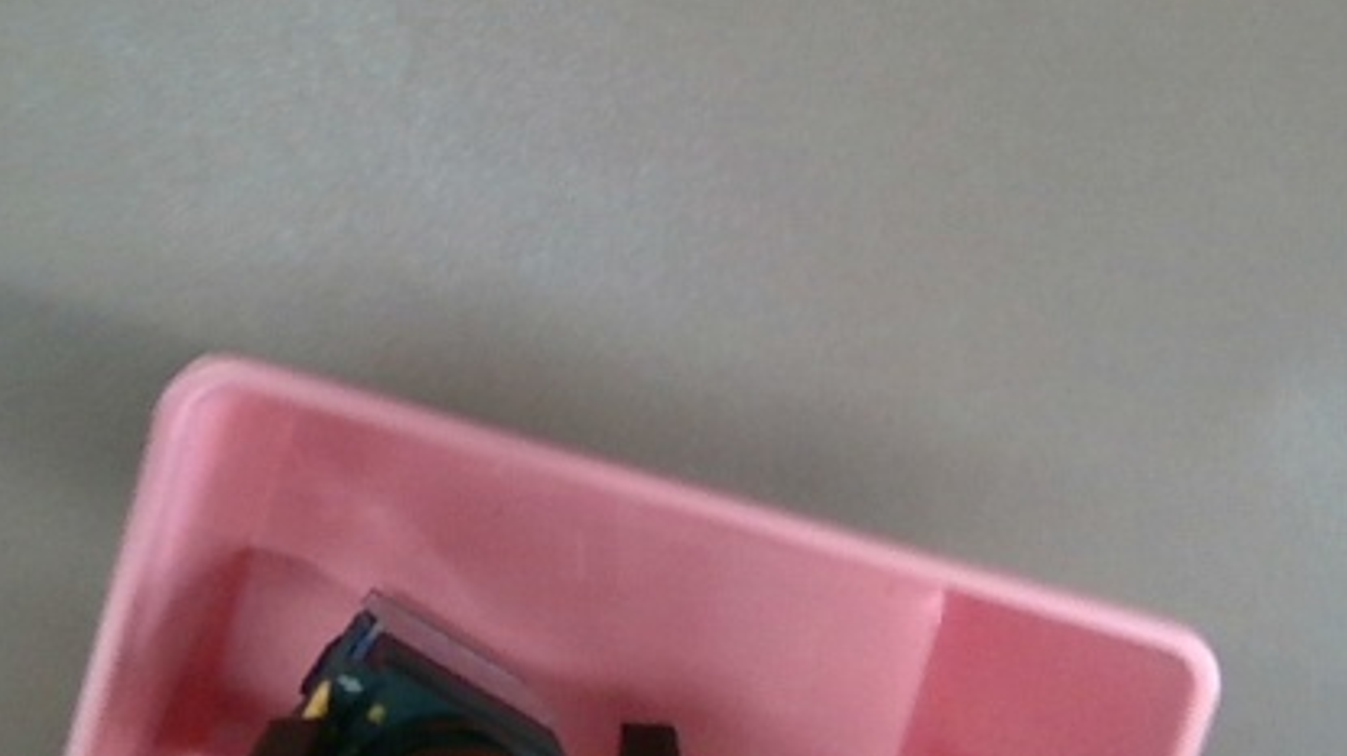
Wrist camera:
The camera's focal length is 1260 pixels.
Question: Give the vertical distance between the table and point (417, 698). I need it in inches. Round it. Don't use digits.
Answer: Two inches.

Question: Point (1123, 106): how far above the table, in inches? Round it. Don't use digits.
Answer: Zero inches.

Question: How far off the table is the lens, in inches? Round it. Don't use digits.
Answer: Nine inches.

